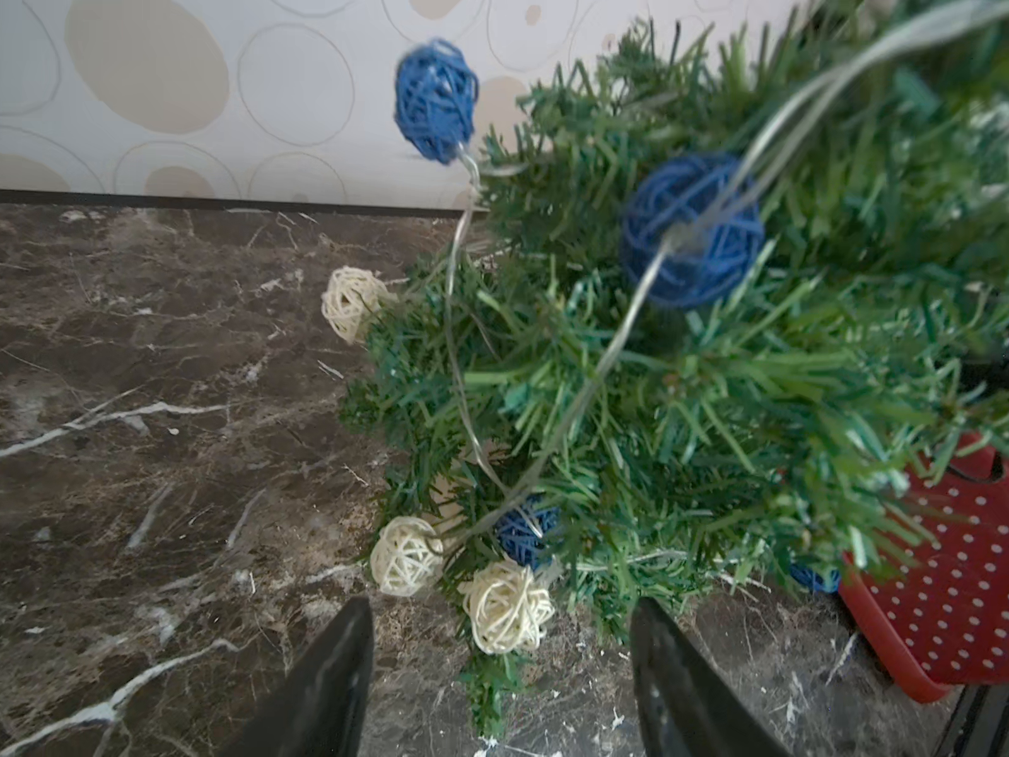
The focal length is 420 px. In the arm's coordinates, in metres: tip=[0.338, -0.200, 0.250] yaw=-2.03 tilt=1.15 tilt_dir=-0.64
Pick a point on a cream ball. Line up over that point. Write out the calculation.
Cream ball: at (507, 612)
Going straight down, the gripper lands at: (365, 682)
Error right in the image ≈ 0.022 m
Error up in the image ≈ 0.011 m
Image right, in the arm's axes = (cos(yaw), sin(yaw)) = (cos(-2.03), sin(-2.03)) = (-0.443, -0.896)
Image up, in the arm's axes = (-sin(yaw), cos(yaw)) = (0.896, -0.443)
Move = error right × image right + error up × image up = 0.022 × (-0.443, -0.896) + 0.011 × (0.896, -0.443) = (0.000, -0.025) m
Target = tip + move = (0.338, -0.200) + (0.000, -0.025) = (0.338, -0.225) m
Length of the move = √(0.000² + (-0.025)²) = 0.025 m
Lined up already (within 0.02 m)? 0.025 ≥ 0.02, so no
